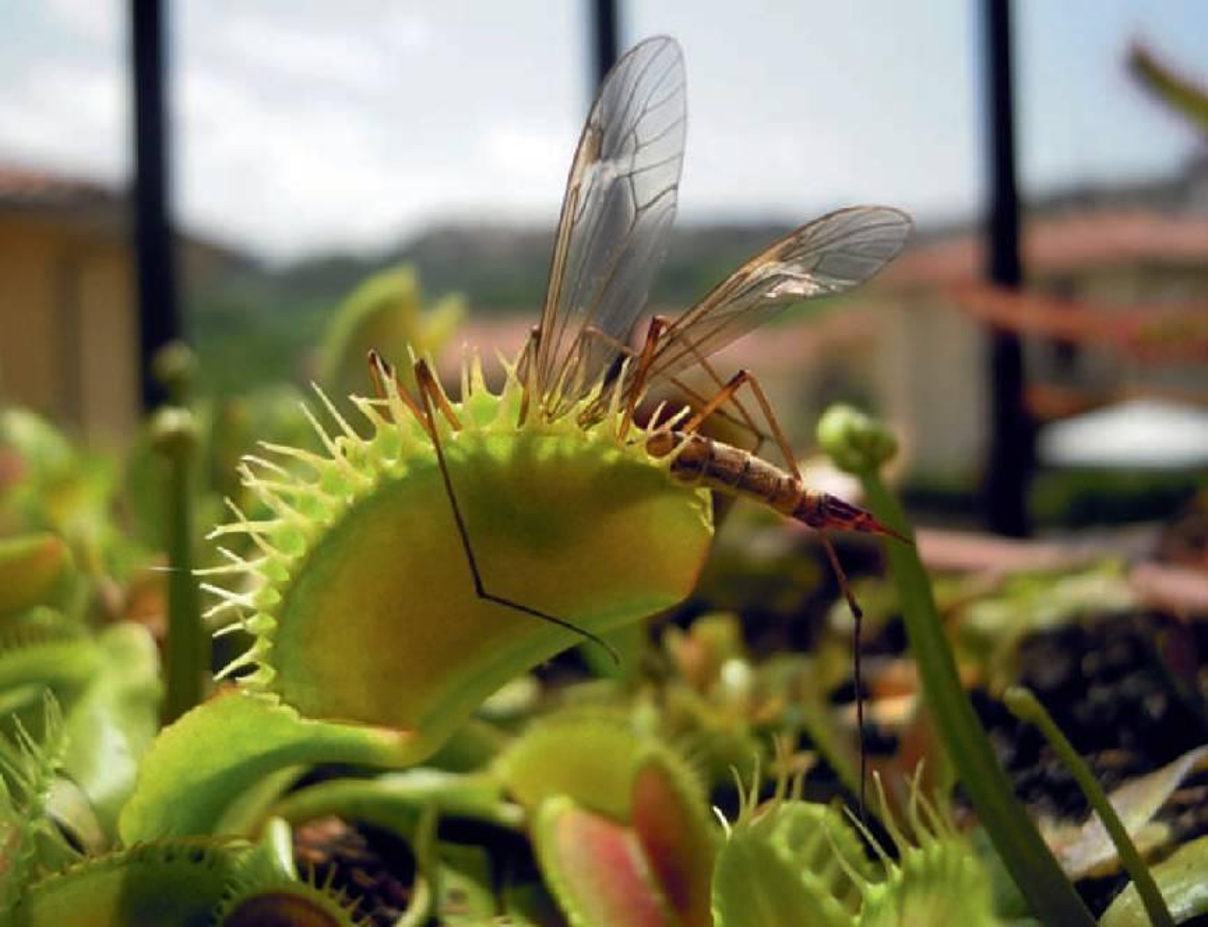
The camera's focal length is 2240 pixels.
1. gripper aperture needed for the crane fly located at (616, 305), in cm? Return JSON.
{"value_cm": 3.2}
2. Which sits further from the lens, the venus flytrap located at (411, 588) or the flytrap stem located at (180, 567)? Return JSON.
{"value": "flytrap stem"}
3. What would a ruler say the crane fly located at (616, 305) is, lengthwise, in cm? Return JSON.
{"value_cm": 4.7}
